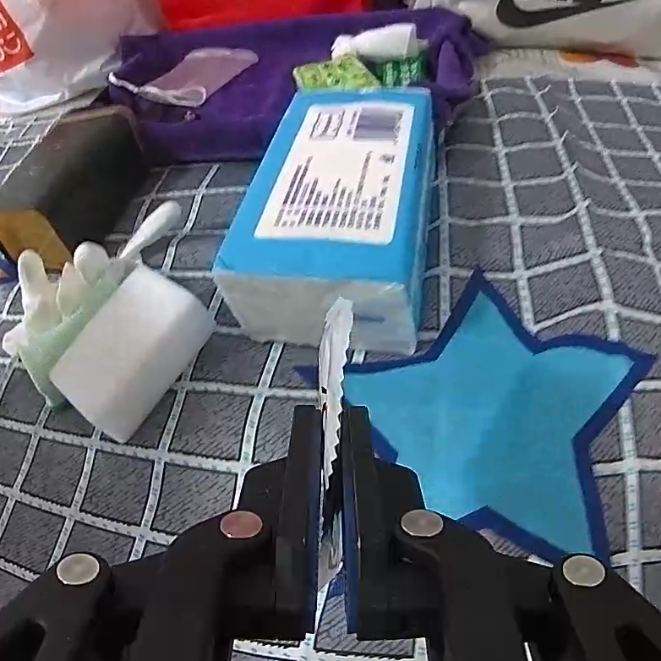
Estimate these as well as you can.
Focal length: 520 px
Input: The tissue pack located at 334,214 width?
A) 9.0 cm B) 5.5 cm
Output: A) 9.0 cm
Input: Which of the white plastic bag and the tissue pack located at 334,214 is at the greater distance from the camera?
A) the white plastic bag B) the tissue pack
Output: A) the white plastic bag
